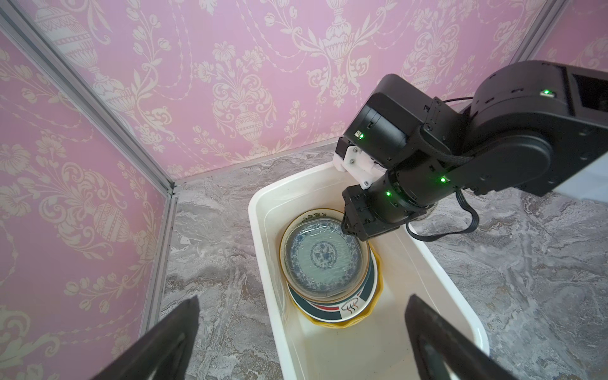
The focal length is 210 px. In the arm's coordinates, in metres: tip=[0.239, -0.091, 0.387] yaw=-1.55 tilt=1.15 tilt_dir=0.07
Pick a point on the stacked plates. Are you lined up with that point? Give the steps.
Stacked plates: pixel (324, 256)
Where the gripper would land if lowered straight down: (321, 358)
Gap right in the picture: about 0.017 m
Gap up in the picture: about 0.153 m
Picture right, in the arm's axes = (cos(yaw), sin(yaw)) = (cos(-1.55), sin(-1.55)) = (0.021, -1.000)
Picture up, in the arm's axes = (-sin(yaw), cos(yaw)) = (1.000, 0.021)
Move = gap right * picture right + gap up * picture up = 0.017 * (0.021, -1.000) + 0.153 * (1.000, 0.021) = (0.153, -0.014) m
New position = tip + move = (0.239, -0.091) + (0.153, -0.014) = (0.392, -0.105) m
Distance to move = sqrt(0.153^2 + (-0.014)^2) = 0.154 m
Lined up (within 0.02 m)? 0.154 >= 0.02, so no
